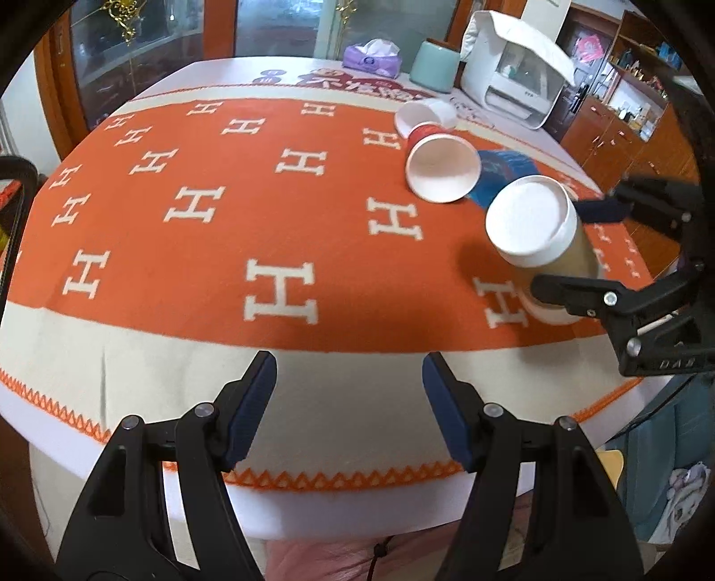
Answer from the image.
1. I want to know how far the spot at column 312, row 321 is from the orange tablecloth at column 276, row 209. A rough figure will do.
10 cm
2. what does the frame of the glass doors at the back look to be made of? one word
Wood
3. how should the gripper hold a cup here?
Gently, without squeezing the sides.
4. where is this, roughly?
It looks like a room in a home, with glass doors and wooden cabinets.
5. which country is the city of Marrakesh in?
Marrakesh is in Morocco.
6. What depth would a depth sensor at the camera report for the orange tablecloth at column 276, row 209? A rough figure will do.
22 cm
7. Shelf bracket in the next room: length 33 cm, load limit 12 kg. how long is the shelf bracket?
The shelf bracket is 33 cm long.
